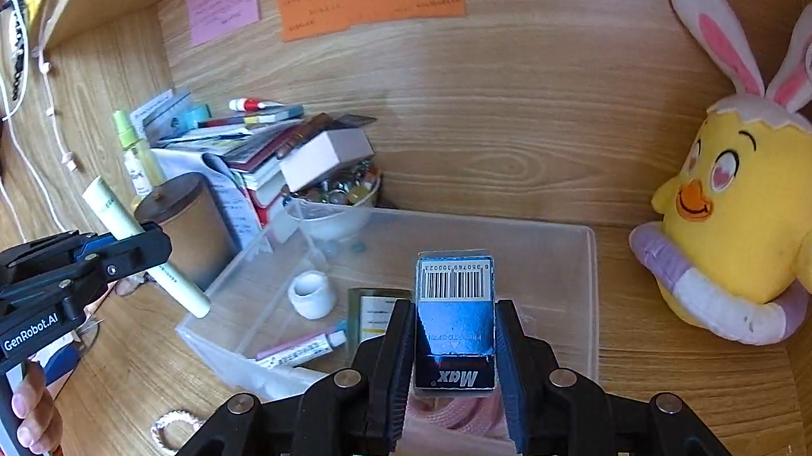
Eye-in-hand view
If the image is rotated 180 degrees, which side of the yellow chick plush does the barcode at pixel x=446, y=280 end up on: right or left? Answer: Right
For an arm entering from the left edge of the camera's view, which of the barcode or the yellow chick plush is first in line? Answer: The barcode
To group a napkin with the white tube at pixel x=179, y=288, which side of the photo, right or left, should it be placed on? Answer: Left
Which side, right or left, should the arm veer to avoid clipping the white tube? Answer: Right
